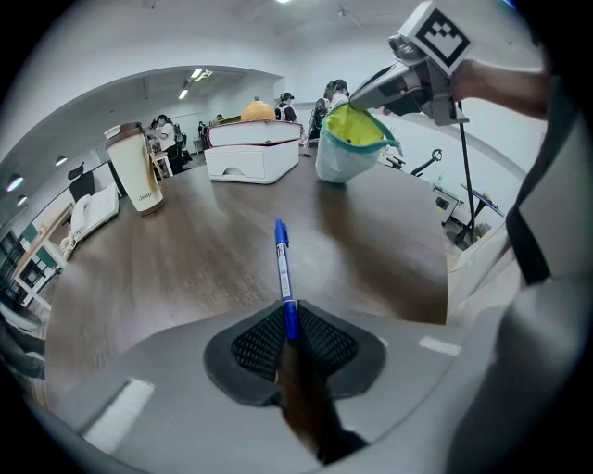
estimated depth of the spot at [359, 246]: 165 millimeters.
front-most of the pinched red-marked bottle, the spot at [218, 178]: Not found.
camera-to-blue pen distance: 135 millimeters.
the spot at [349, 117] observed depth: 175 millimeters.
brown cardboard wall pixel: Not visible.
